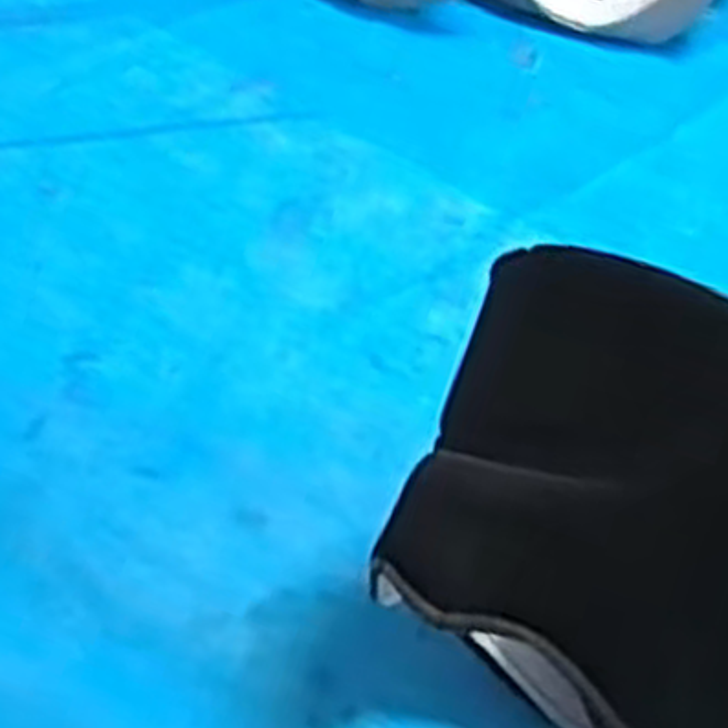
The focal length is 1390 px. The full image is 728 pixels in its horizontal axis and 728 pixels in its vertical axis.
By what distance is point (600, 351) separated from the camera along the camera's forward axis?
0.392 m

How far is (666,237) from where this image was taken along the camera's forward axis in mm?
693

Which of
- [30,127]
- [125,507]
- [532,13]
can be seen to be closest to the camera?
[125,507]

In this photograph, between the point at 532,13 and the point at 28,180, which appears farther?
the point at 532,13

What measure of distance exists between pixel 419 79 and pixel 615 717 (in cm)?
48.5

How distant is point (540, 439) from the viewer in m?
0.398

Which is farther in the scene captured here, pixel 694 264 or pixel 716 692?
pixel 694 264

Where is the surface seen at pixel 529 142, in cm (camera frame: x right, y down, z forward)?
(9.0, -12.1, 75.3)

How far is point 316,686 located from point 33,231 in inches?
11.07

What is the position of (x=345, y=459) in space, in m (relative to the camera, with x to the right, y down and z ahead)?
(-0.007, 0.037, 0.544)

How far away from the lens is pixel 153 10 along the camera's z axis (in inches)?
33.21

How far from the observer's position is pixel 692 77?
82.7 centimetres

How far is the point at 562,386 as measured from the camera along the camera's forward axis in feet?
1.301

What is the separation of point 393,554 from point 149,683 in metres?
0.100

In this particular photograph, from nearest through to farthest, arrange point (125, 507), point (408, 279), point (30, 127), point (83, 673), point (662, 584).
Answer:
point (662, 584) → point (83, 673) → point (125, 507) → point (408, 279) → point (30, 127)

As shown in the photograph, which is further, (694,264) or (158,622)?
(694,264)

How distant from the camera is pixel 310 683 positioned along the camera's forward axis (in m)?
0.465

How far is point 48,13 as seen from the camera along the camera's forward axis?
81.7 cm

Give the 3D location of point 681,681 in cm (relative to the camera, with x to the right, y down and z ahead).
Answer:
(8.6, 8.6, 39.4)

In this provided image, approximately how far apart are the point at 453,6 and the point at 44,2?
0.258 meters

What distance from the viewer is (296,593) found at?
492 millimetres

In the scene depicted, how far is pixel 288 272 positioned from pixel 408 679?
22.7 centimetres

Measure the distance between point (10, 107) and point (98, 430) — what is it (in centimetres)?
26.4
